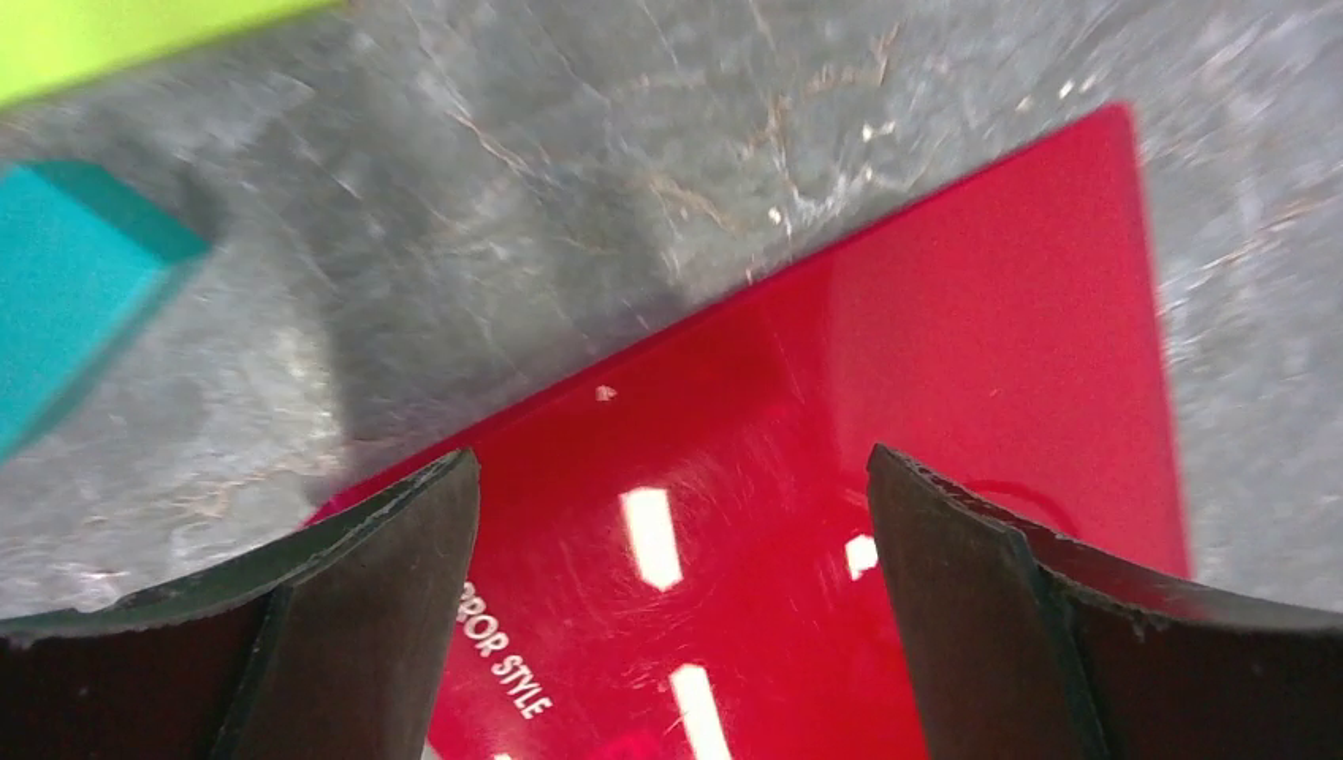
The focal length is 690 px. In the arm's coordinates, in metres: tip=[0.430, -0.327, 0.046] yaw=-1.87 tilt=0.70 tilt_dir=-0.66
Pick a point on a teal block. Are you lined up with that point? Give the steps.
Teal block: at (62, 269)
Going straight down, the gripper lands at: (643, 430)
Error right in the picture ≈ -0.103 m
Error up in the picture ≈ 0.046 m
Picture right, in the arm's axes = (cos(yaw), sin(yaw)) = (cos(-1.87), sin(-1.87)) = (-0.295, -0.956)
Picture up, in the arm's axes = (-sin(yaw), cos(yaw)) = (0.956, -0.295)
Move = error right * picture right + error up * picture up = -0.103 * (-0.295, -0.956) + 0.046 * (0.956, -0.295) = (0.074, 0.085) m
New position = tip + move = (0.430, -0.327) + (0.074, 0.085) = (0.504, -0.242) m
Length of the move = sqrt(0.074^2 + 0.085^2) = 0.113 m
Lined up (within 0.02 m)? 0.113 >= 0.02, so no
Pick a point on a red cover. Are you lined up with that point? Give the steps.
Red cover: at (952, 349)
Going straight down, the gripper lands at: (643, 430)
Error right in the picture ≈ 0.091 m
Error up in the picture ≈ 0.016 m
Picture right, in the arm's axes = (cos(yaw), sin(yaw)) = (cos(-1.87), sin(-1.87)) = (-0.295, -0.956)
Picture up, in the arm's axes = (-sin(yaw), cos(yaw)) = (0.956, -0.295)
Move = error right * picture right + error up * picture up = 0.091 * (-0.295, -0.956) + 0.016 * (0.956, -0.295) = (-0.012, -0.092) m
New position = tip + move = (0.430, -0.327) + (-0.012, -0.092) = (0.418, -0.419) m
Length of the move = sqrt((-0.012)^2 + (-0.092)^2) = 0.093 m
Lined up (within 0.02 m)? 0.093 >= 0.02, so no
